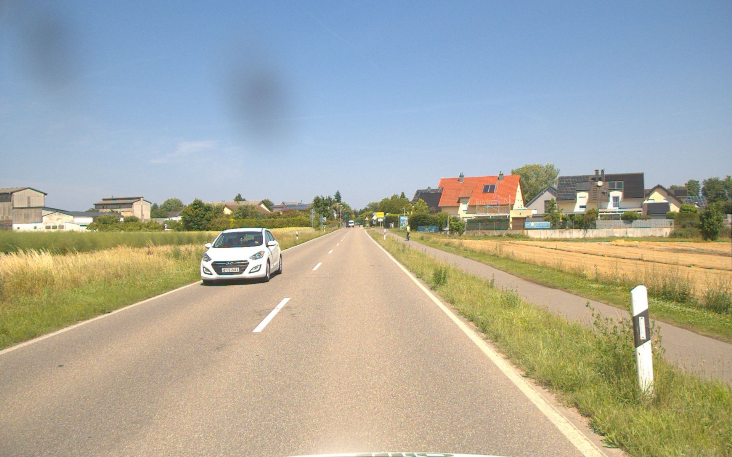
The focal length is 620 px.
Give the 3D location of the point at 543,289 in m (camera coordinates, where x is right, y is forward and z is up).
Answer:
(5.19, 18.63, -1.87)

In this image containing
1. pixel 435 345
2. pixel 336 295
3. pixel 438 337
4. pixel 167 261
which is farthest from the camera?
pixel 167 261

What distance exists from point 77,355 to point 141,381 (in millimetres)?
1790

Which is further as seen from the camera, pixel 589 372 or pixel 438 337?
pixel 438 337

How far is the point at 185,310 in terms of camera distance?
446 inches

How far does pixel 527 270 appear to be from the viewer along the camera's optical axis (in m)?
24.7

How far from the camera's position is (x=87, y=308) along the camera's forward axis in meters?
11.1

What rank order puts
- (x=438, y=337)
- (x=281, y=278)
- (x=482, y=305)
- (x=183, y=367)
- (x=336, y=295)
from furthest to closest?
(x=281, y=278) → (x=336, y=295) → (x=482, y=305) → (x=438, y=337) → (x=183, y=367)

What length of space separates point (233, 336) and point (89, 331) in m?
2.62

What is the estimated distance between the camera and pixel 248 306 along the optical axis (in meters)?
11.6

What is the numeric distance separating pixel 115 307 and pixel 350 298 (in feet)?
15.0

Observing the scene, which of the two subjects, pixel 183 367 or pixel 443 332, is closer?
pixel 183 367

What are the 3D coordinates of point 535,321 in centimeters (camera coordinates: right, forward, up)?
(247, 927, -139)

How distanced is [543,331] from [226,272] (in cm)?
1082

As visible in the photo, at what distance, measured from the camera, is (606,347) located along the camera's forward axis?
5.98 m

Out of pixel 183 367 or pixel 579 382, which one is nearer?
pixel 579 382

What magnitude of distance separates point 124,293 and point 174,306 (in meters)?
1.89

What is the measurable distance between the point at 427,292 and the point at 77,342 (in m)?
7.45

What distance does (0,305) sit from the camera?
10927 millimetres

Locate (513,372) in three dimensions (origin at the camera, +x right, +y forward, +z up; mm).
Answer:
(1480, 6439, -1472)

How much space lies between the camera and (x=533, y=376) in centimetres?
617

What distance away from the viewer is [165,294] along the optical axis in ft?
47.0

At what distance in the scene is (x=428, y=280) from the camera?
1631cm
